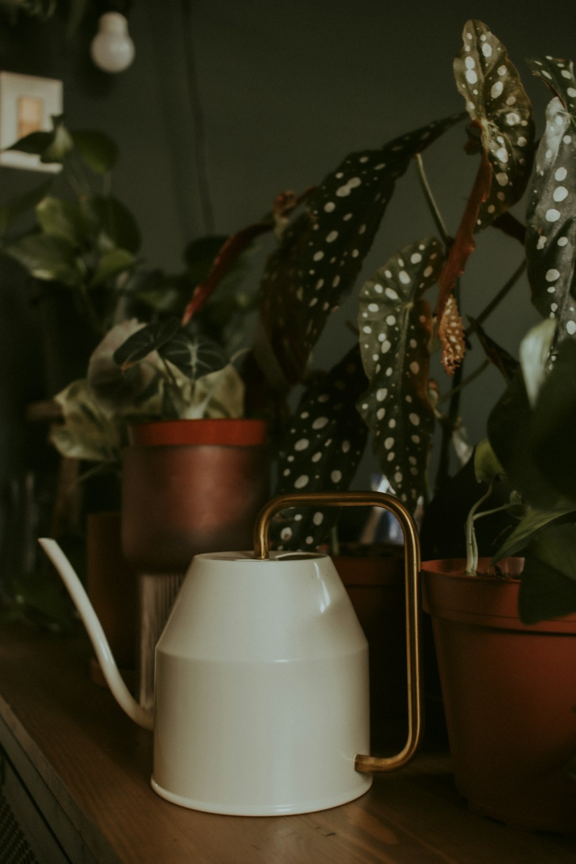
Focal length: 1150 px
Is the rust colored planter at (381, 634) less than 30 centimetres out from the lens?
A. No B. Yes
A. No
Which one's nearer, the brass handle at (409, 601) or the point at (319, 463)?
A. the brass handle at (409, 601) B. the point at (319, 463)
A. the brass handle at (409, 601)
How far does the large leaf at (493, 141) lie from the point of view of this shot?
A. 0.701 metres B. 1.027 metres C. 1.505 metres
A. 0.701 metres
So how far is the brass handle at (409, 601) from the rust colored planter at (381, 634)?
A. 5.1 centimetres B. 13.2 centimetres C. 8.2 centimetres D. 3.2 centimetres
B. 13.2 centimetres
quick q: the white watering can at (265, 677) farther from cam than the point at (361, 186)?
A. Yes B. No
B. No
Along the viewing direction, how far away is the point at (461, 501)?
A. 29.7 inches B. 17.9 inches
A. 29.7 inches
